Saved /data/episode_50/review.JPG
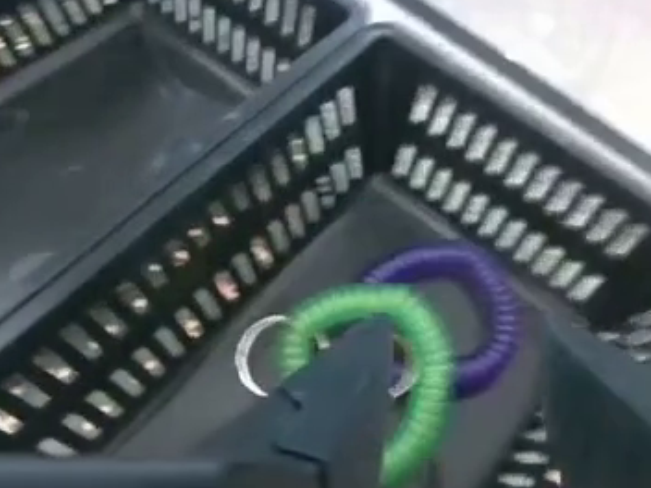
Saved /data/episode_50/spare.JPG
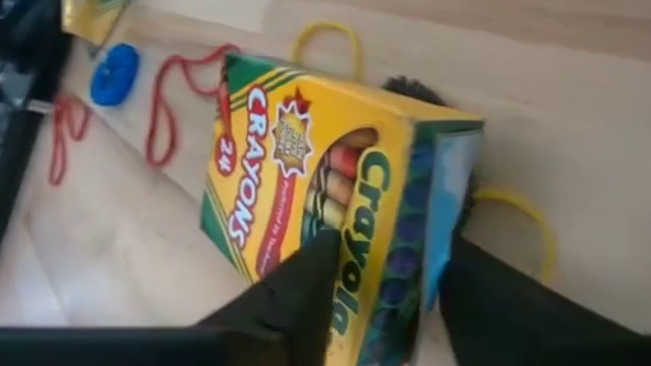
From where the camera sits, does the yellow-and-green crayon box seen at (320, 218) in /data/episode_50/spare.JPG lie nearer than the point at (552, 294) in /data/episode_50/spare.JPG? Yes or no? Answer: No.
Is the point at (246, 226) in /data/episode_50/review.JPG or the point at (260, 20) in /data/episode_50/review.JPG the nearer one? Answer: The point at (246, 226) in /data/episode_50/review.JPG, by the look of it.
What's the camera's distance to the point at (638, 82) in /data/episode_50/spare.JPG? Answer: I'd estimate 10.0 cm.
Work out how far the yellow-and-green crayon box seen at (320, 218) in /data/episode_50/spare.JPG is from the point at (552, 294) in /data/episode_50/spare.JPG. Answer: approx 5.6 cm
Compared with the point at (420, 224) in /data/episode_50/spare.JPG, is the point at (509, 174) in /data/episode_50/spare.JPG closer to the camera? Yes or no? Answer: No.
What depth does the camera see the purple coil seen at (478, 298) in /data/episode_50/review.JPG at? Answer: It's 18.2 cm away.
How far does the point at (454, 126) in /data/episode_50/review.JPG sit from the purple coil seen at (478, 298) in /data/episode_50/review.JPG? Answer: About 5.4 cm.
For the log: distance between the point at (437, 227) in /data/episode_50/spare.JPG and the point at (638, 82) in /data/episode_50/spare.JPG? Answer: Somewhere around 6.7 cm.
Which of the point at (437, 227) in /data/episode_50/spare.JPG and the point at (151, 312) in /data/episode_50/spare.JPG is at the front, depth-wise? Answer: The point at (437, 227) in /data/episode_50/spare.JPG is nearer the lens.
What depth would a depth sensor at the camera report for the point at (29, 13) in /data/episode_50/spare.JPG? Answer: 40.5 cm, roughly.
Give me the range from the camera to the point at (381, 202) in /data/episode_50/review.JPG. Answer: It's 20.6 cm away.
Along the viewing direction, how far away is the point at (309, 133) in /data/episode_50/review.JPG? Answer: Depth: 16.4 cm.
